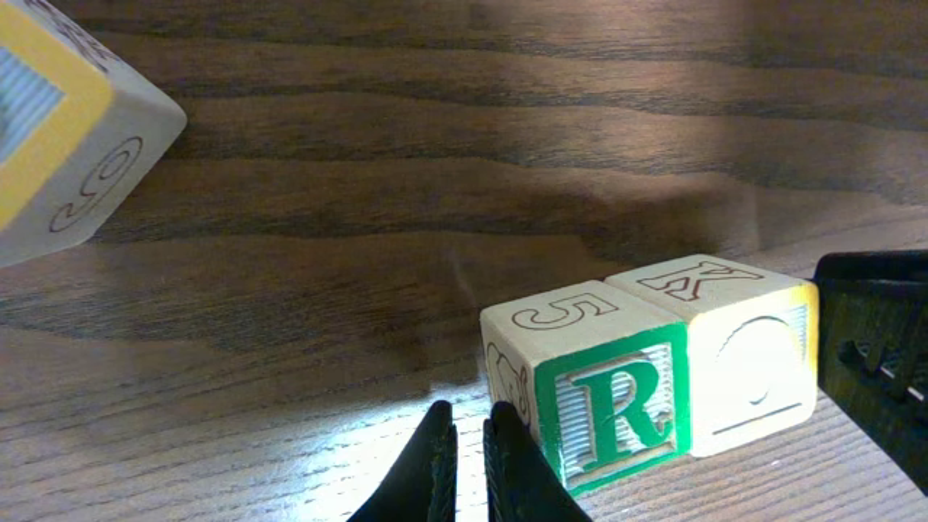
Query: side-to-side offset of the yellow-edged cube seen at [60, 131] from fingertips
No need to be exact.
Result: About 5 centimeters to the left, I think.
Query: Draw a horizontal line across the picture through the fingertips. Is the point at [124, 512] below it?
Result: Yes.
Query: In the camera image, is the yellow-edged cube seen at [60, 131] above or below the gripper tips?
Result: The yellow-edged cube seen at [60, 131] appears above the gripper tips in the camera image.
